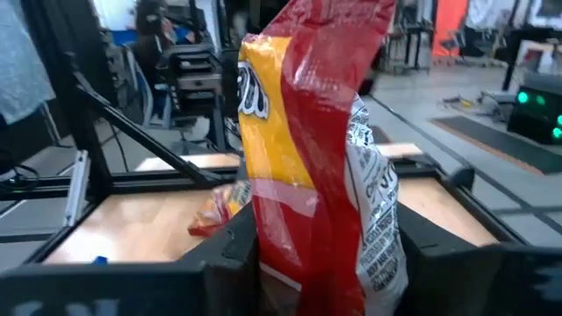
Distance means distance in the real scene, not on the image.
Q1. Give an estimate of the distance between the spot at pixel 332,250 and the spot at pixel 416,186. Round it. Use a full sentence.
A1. The distance from the spot at pixel 332,250 to the spot at pixel 416,186 is 58cm.

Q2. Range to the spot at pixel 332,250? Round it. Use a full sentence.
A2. In this image, the depth of the spot at pixel 332,250 is roughly 7cm.

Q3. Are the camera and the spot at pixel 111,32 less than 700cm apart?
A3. Yes.

